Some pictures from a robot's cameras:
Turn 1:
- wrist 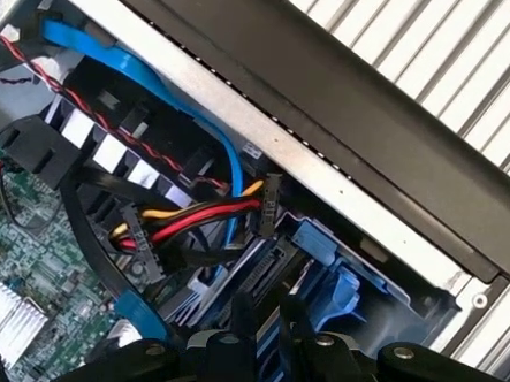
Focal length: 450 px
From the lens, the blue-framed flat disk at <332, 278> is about 20.3 centimetres away.
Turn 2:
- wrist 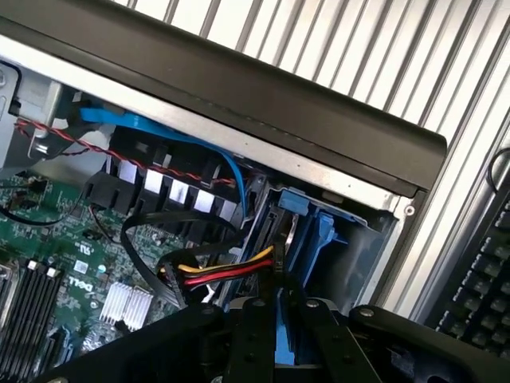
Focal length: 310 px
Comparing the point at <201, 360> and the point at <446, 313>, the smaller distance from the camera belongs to the point at <201, 360>.
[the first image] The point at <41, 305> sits 30.7 centimetres from the camera.
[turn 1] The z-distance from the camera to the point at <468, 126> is 34.0 centimetres.
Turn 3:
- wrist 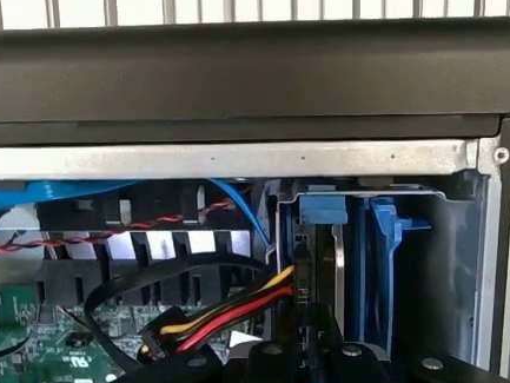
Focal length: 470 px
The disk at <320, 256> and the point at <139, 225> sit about 8.9 centimetres from each other.
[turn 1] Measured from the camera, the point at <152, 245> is 13.2 centimetres away.
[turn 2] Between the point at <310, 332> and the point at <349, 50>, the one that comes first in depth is the point at <310, 332>.
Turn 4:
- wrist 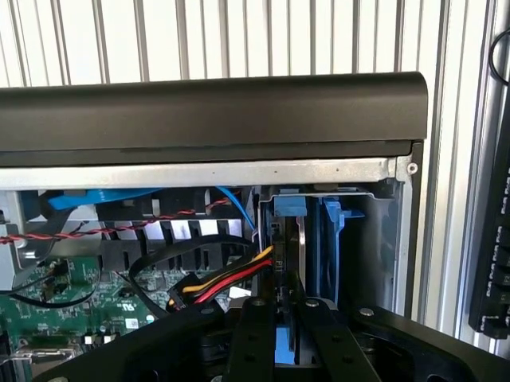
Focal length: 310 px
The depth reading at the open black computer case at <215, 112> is 14.0 centimetres.
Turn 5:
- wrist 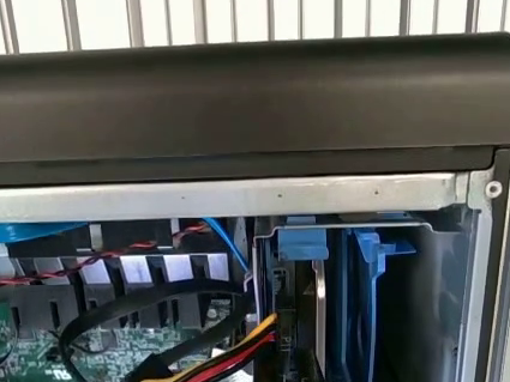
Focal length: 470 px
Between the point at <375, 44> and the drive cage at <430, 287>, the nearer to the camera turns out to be the point at <375, 44>.
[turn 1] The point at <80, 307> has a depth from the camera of 30.9 centimetres.
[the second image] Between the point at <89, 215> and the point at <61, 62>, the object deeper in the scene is the point at <89, 215>.
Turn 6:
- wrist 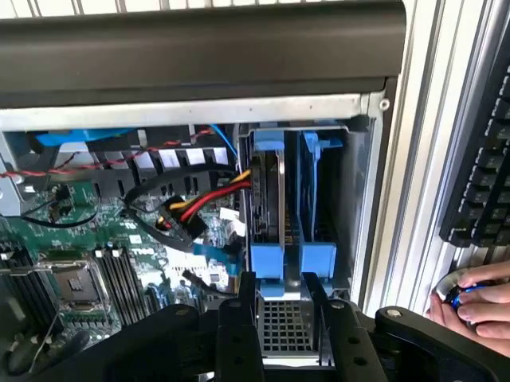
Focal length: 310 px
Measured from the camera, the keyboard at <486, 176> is 30.5 centimetres away.
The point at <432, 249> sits 39.3 centimetres from the camera.
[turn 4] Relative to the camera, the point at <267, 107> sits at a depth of 13.9 centimetres.
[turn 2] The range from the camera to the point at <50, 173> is 32.7 centimetres.
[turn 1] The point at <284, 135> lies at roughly 15.6 centimetres from the camera.
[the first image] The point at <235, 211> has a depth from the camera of 14.4 centimetres.
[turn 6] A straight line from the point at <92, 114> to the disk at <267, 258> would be 13.1 centimetres long.
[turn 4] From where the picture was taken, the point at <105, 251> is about 23.7 centimetres away.
